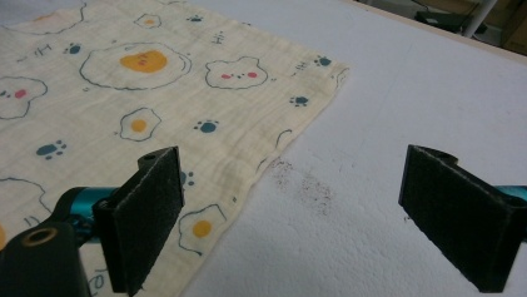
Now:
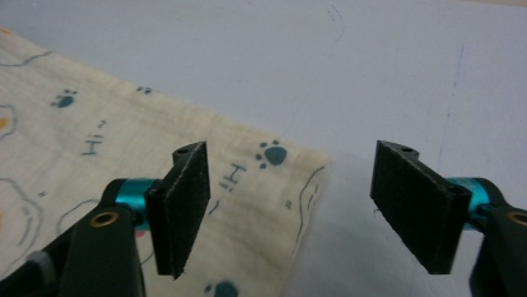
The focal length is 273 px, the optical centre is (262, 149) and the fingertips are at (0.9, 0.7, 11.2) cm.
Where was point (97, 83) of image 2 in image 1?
[215, 17]
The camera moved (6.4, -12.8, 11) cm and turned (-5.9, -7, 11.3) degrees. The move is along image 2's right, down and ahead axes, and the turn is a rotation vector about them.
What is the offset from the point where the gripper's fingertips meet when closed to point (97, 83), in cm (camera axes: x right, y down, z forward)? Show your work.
In image 1: (215, 17)
Lens distortion: small
With the camera's turn undone = (215, 17) rotated by (5.9, 7, -11.3) degrees = (218, -7)
Shift in x = 218 - 97 = 121 px
Pixels from centre = 218 - 262 = -44 px
Depth = (focal length * move right - pixels from centre * move ahead) / shift = (273 * 6.4 - (-44) * 11) / 121 = (1747.2 - (-484)) / 121 = 2231.2 / 121 = 18.4 cm
Right of the camera: about -11.3 cm
Down from the camera: about -4.5 cm
From the fingertips = (right, down, depth) - fingertips = (-11.3, -4.5, 18.4) - (0.9, 0.7, 11.2) = (-12.2, -5.2, 7.2) cm
Is that point where the fingertips would close? no
